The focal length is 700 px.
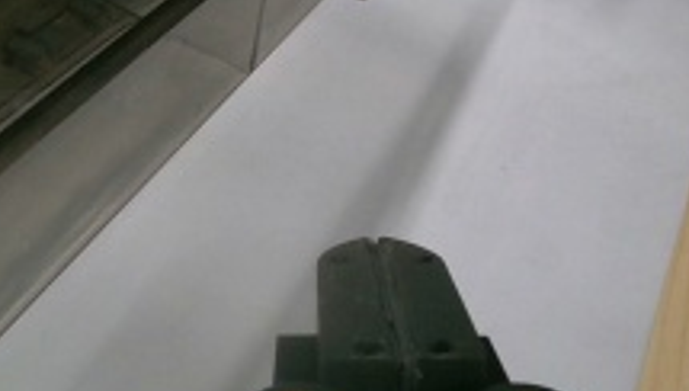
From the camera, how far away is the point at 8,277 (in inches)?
3.24

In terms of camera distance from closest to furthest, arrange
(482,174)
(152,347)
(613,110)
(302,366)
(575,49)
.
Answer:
(302,366) → (152,347) → (482,174) → (613,110) → (575,49)

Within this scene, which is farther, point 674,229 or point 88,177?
point 674,229

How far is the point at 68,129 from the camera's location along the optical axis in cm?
7.9

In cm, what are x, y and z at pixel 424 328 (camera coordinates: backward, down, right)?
(-8.5, 1.6, 1.0)

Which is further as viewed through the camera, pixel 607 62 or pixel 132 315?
pixel 607 62

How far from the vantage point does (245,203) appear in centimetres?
19.1

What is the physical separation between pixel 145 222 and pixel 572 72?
16.6cm

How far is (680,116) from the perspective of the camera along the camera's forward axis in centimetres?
25.6

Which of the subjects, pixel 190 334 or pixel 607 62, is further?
pixel 607 62

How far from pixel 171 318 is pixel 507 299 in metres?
0.088

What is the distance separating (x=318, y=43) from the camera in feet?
0.806

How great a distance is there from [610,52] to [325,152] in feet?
0.431

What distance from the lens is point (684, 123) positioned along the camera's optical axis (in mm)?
254

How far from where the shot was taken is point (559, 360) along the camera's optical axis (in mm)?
177

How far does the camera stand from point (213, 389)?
15.4cm

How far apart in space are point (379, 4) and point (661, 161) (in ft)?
0.375

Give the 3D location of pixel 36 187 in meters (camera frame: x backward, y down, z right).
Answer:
(-0.078, -0.001, -0.035)

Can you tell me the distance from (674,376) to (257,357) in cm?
11.2

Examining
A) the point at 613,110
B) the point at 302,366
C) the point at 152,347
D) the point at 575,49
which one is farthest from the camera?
the point at 575,49

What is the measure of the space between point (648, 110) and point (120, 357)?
7.88 inches

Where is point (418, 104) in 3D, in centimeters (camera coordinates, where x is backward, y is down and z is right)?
(-23.4, -3.0, 2.4)

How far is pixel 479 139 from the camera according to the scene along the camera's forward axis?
0.228m
